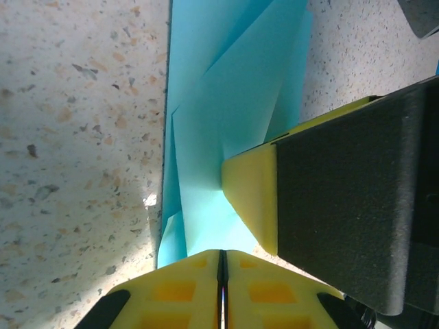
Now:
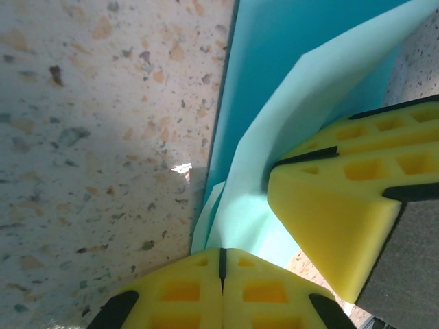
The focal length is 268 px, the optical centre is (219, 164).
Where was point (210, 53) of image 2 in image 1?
[146, 119]
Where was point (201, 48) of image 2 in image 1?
[139, 116]
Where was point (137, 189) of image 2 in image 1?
[98, 225]
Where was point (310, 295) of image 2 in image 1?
on the gripper
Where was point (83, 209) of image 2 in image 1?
[55, 246]
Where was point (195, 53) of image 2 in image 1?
[135, 120]
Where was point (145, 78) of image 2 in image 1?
[98, 143]
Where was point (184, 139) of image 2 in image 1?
[132, 183]
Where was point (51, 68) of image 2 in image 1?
[28, 147]
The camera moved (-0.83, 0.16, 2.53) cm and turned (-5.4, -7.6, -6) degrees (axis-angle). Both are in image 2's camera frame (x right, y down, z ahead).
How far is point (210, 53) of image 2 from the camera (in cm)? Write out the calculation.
Match in image 1: (146, 119)
Lens distortion: small
Corrected for the turn = (146, 119) rotated by (5.4, 7.6, 6) degrees = (188, 88)
Shift in y = 88 − 53 = 35 px
Pixels from centre = 88 − 164 = -76 px
Depth = (focal length × move down − pixels from centre × move ahead) ÷ shift = (268 × 0.16 − (-76) × 2.53) ÷ 35 = (42.88 − (-192.28)) ÷ 35 = 235.16 ÷ 35 = 6.7 cm
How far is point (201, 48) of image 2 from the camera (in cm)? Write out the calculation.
Match in image 1: (139, 116)
Lens distortion: small
Corrected for the turn = (139, 116) rotated by (5.4, 7.6, 6) degrees = (182, 85)
Shift in y = 85 − 48 = 37 px
Pixels from centre = 85 − 164 = -79 px
Depth = (focal length × move down − pixels from centre × move ahead) ÷ shift = (268 × 0.16 − (-79) × 2.53) ÷ 37 = (42.88 − (-199.87)) ÷ 37 = 242.75 ÷ 37 = 6.6 cm
